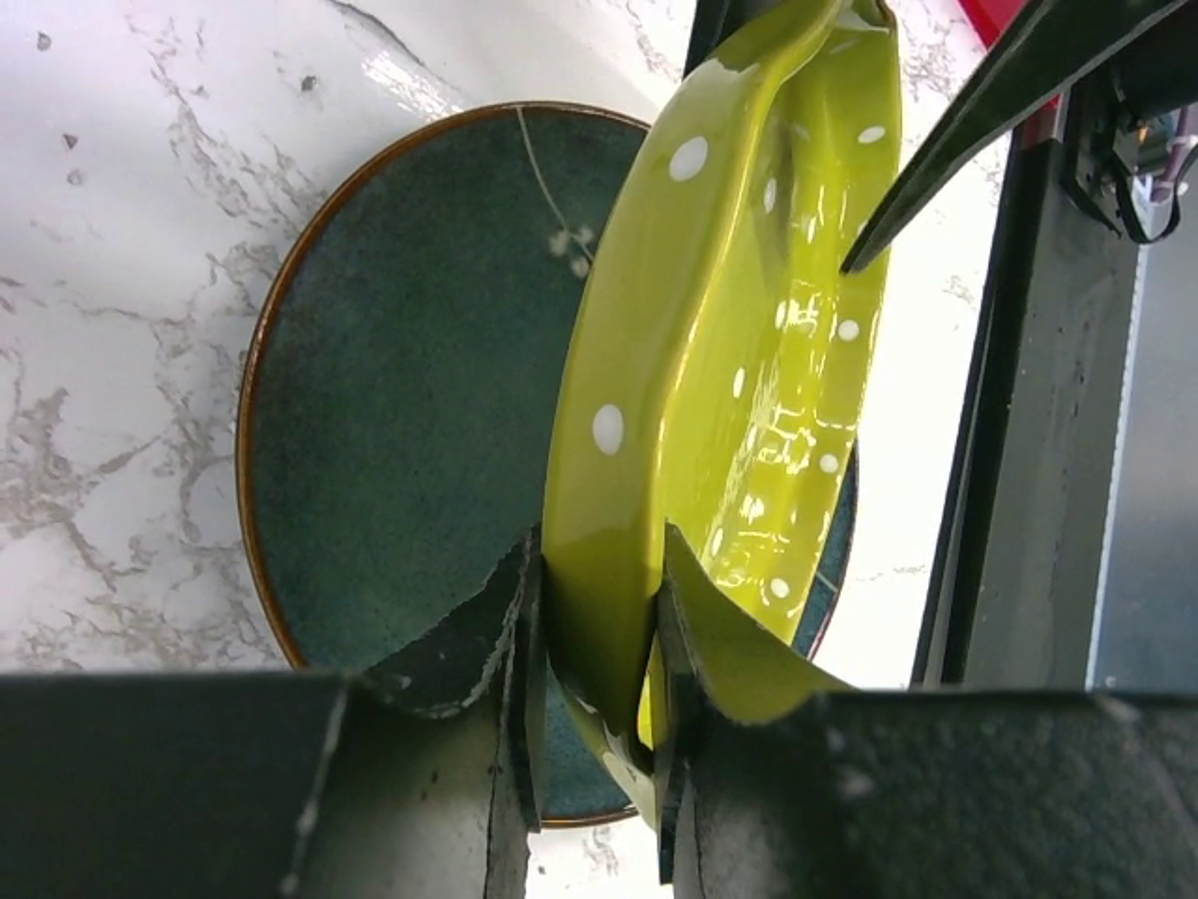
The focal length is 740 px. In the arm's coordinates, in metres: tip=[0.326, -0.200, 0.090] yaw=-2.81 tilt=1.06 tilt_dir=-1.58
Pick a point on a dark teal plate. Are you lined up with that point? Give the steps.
Dark teal plate: at (409, 345)
Where the gripper would land if it went straight down: (475, 535)
Error right in the picture ~ -0.022 m
Error up in the picture ~ 0.052 m
Picture right, in the arm's axes = (cos(yaw), sin(yaw)) = (cos(-2.81), sin(-2.81)) = (-0.946, -0.326)
Picture up, in the arm's axes = (-sin(yaw), cos(yaw)) = (0.326, -0.946)
Move = error right * picture right + error up * picture up = -0.022 * (-0.946, -0.326) + 0.052 * (0.326, -0.946) = (0.038, -0.042) m
New position = tip + move = (0.326, -0.200) + (0.038, -0.042) = (0.364, -0.242) m
Distance to move = sqrt(0.038**2 + (-0.042)**2) = 0.057 m
Lined up (within 0.02 m)? 0.057 >= 0.02, so no
